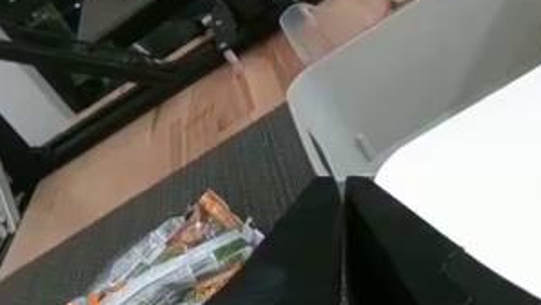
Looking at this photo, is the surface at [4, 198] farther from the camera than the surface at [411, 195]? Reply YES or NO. YES
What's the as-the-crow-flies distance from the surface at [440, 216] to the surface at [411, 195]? about 0.8 inches
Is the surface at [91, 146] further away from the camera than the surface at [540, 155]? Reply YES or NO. YES
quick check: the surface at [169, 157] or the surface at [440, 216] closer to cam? the surface at [440, 216]
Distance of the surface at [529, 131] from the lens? about 10.1 inches
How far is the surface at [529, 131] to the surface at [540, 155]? about 0.6 inches
